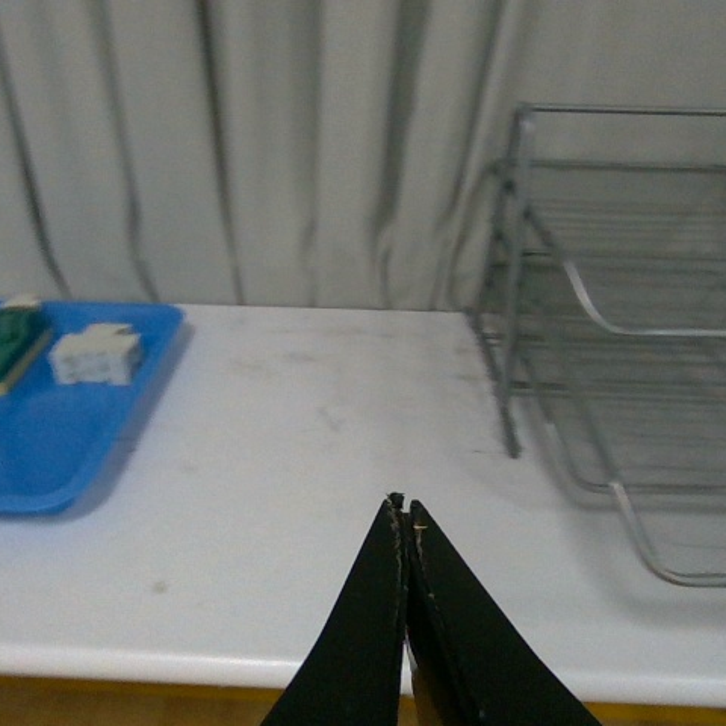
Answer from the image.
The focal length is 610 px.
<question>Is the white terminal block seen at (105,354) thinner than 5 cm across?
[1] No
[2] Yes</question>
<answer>[1] No</answer>
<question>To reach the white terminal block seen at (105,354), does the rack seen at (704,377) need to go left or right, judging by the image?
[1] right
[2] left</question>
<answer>[2] left</answer>
